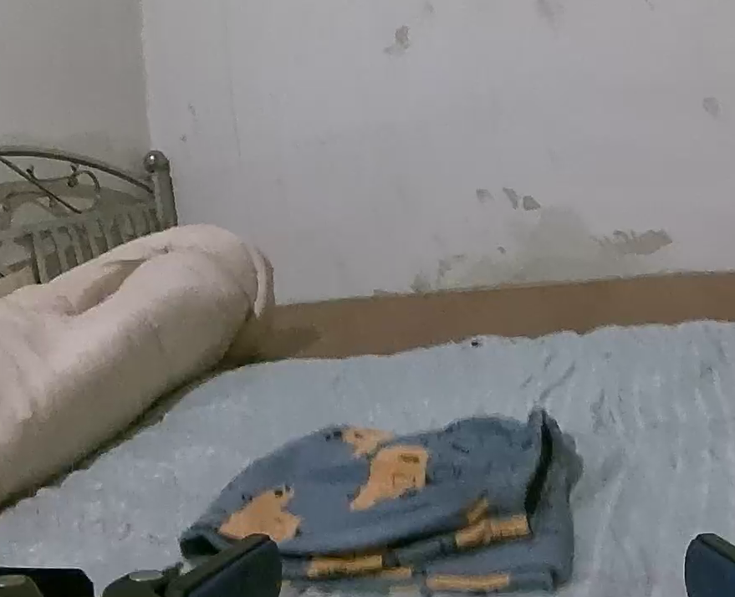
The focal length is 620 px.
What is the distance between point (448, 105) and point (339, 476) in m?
1.36

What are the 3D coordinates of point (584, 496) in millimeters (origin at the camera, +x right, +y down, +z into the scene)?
(136, 124, 365)

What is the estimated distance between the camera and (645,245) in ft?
4.71

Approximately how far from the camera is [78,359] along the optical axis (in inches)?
27.44

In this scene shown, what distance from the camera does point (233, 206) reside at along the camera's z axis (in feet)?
6.56

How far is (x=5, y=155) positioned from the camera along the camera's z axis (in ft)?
5.08

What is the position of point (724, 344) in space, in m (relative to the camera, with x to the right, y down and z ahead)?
(0.369, 0.041, 0.576)

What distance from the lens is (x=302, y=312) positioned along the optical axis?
69.35 inches

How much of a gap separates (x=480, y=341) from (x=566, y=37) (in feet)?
3.26

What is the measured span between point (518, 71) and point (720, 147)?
535mm

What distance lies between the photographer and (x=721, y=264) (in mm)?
1347

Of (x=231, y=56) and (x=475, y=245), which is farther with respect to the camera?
(x=231, y=56)

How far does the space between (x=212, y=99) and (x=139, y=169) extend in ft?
1.13

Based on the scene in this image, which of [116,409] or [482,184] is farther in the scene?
[482,184]

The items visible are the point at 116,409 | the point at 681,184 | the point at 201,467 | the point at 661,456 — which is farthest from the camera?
the point at 681,184

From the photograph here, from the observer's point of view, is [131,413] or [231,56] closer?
[131,413]

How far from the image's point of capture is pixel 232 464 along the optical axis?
0.57 metres

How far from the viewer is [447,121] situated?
1614 mm

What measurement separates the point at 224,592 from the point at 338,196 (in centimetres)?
174.4

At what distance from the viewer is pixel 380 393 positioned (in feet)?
2.29

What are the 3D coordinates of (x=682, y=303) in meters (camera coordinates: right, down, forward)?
(0.604, -0.003, 1.105)

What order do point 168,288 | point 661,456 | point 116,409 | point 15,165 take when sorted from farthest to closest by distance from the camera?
point 15,165 > point 168,288 > point 116,409 > point 661,456

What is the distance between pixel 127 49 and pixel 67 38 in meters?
0.28
